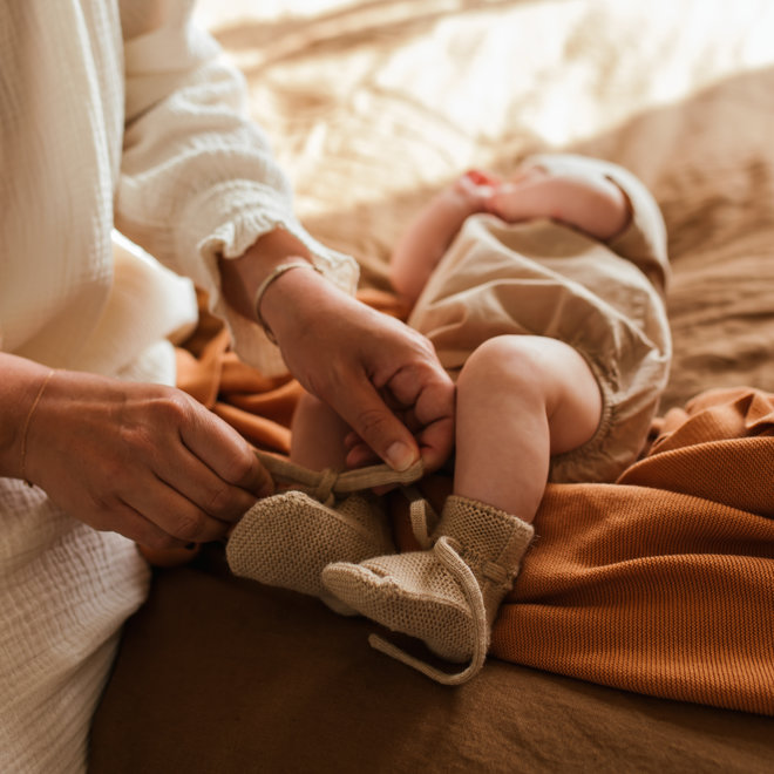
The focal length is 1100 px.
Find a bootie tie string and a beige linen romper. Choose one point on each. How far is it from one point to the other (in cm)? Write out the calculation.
Bootie tie string: pixel (337, 477), depth ≈ 78.1 cm
Beige linen romper: pixel (565, 309), depth ≈ 89.8 cm
Gap across the image ≈ 22.3 cm
Depth gap = 89.8 - 78.1 = 11.7 cm
Total distance = √(gap across the image² + depth gap²) = √(22.3² + 11.7²) = 25.2 cm
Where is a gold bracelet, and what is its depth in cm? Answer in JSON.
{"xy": [27, 427], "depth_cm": 72.0}
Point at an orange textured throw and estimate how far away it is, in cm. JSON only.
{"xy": [662, 565], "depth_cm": 71.1}
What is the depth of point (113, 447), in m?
0.713
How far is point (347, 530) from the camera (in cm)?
74.7
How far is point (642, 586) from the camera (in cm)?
71.5
